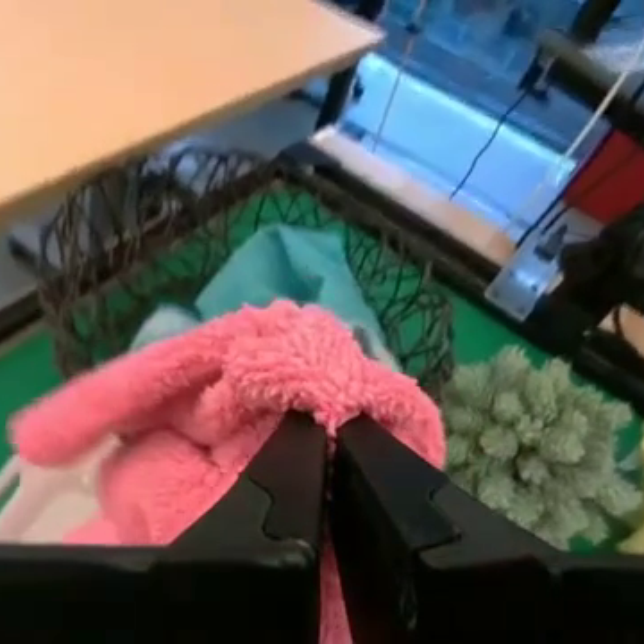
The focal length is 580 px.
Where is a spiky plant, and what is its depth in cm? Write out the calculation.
Pixel: (532, 423)
Endpoints: (449, 379), (631, 508)
Apparent span = √((631 − 449)² + (508 − 379)²) = 223 px
Real span ≈ 14.0 cm
Distance = focal length × real span / apparent span = 580 × 14.0 / 223 = 36.4 cm
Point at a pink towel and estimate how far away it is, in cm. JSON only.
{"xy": [195, 396], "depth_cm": 11.4}
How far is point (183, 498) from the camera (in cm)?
11.1
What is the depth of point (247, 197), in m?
0.67
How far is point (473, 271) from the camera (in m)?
0.66
